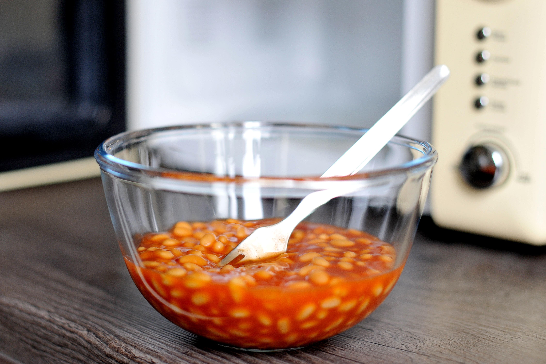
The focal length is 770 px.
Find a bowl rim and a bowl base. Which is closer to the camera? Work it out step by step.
Bowl rim: at (211, 178), depth ≈ 34.6 cm
Bowl base: at (255, 349), depth ≈ 38.7 cm
Comparison: 34.6 < 38.7
Answer: bowl rim
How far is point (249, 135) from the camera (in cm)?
51.9
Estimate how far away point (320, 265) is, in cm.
37.4
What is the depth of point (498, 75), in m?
0.52
